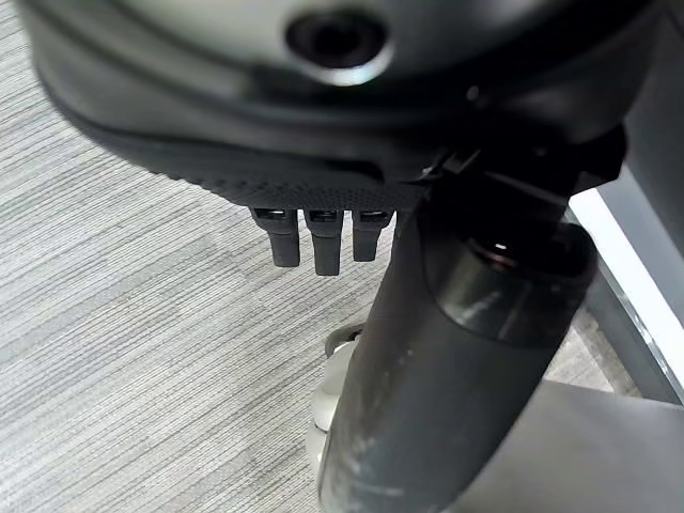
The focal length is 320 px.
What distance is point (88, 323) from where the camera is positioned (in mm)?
464

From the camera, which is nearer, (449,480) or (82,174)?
(449,480)

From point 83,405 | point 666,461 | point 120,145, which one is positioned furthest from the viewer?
point 83,405

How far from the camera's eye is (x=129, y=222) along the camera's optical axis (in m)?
0.485

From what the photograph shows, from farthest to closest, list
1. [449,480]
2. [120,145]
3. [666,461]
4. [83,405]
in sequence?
[83,405]
[666,461]
[449,480]
[120,145]

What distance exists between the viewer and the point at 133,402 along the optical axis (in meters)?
0.461

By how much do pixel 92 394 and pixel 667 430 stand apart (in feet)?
1.998

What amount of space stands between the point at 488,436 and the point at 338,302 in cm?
43.3

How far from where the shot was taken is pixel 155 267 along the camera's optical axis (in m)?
0.483

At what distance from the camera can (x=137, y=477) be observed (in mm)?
453

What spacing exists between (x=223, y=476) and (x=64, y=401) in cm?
24.6

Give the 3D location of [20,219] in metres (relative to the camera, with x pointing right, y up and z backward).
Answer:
(-0.493, 0.072, -0.468)

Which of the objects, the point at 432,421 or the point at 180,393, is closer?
the point at 432,421

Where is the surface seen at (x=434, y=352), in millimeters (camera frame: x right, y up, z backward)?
(16, -18, -69)

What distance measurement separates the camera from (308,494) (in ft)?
1.558

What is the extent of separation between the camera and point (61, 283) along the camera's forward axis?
46.5cm

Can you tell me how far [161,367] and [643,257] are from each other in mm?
715

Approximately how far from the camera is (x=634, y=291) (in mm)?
471

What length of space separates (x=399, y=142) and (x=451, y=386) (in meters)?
0.051

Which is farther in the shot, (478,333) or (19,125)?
(19,125)

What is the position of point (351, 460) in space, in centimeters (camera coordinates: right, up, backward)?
(-0.2, -5.4, -9.2)

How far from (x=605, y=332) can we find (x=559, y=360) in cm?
8.5

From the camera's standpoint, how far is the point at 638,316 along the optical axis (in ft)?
1.571
